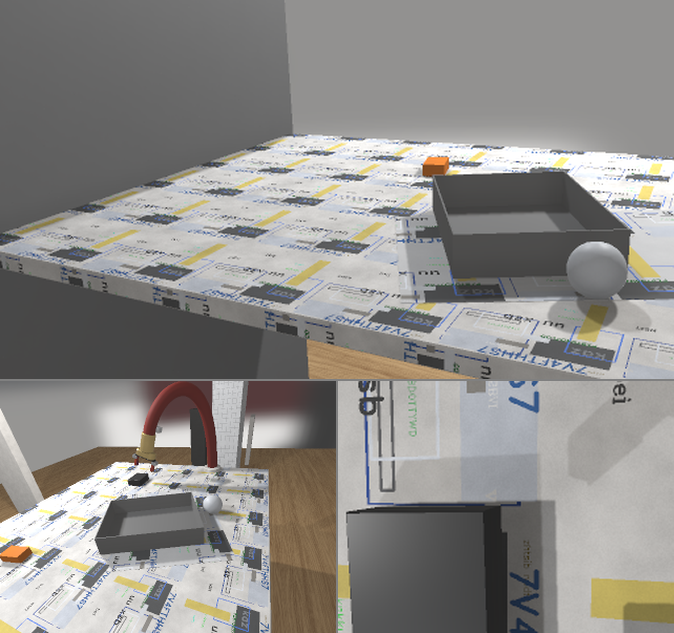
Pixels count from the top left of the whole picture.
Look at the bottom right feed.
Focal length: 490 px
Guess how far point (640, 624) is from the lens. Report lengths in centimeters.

23.1

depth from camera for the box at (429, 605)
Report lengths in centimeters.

22.0

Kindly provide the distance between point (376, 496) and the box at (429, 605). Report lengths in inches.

2.8

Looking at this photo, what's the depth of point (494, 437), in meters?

0.239

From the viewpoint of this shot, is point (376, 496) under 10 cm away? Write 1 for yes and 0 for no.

0

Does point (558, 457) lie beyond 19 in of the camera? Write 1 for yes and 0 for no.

0

